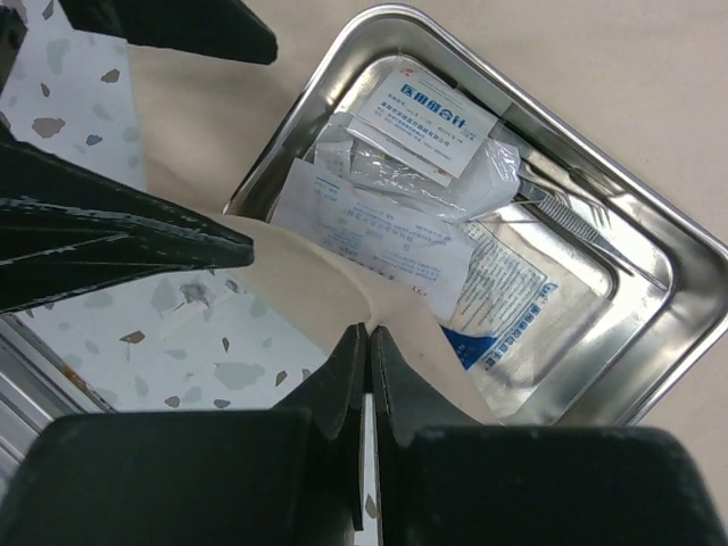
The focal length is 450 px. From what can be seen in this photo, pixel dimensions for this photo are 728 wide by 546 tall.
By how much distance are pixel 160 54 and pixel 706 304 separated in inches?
13.57

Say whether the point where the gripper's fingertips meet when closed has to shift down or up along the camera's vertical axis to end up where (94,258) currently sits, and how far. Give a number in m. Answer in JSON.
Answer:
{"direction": "up", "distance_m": 0.024}

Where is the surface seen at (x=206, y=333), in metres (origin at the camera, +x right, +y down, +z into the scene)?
(-0.110, 0.035, 0.294)

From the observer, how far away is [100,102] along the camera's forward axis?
27.7 centimetres

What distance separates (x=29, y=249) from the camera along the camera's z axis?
0.384 ft

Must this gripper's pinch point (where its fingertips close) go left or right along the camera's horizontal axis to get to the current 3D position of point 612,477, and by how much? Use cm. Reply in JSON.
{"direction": "right", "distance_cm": 1.8}

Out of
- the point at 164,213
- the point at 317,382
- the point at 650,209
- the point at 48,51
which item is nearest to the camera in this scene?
the point at 317,382

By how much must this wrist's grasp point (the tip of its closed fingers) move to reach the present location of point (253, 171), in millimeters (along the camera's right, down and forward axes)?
(-60, -74, 80)

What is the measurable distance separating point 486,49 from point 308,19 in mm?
103

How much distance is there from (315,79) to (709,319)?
236 mm

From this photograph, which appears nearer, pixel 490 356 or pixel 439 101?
pixel 439 101

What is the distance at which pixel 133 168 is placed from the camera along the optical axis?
28.1cm

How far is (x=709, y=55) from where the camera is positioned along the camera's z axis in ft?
0.78

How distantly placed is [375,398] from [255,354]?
0.730ft

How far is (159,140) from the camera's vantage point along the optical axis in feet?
0.91

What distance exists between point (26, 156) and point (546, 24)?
0.25m

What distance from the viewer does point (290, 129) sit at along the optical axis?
229 millimetres

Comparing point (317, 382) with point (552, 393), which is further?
point (552, 393)

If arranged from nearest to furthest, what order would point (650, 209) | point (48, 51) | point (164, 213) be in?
point (164, 213)
point (650, 209)
point (48, 51)

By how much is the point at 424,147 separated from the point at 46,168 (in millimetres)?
181

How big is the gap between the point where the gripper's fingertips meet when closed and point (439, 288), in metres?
0.11

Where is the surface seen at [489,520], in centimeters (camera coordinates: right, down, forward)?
(0.8, 1.6, 2.9)

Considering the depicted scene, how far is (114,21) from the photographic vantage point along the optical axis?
6.42 inches

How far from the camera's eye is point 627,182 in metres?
0.22

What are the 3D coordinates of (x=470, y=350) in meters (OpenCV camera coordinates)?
(0.059, 0.043, 0.271)

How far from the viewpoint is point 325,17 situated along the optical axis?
0.838 ft

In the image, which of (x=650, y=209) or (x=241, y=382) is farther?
(x=241, y=382)
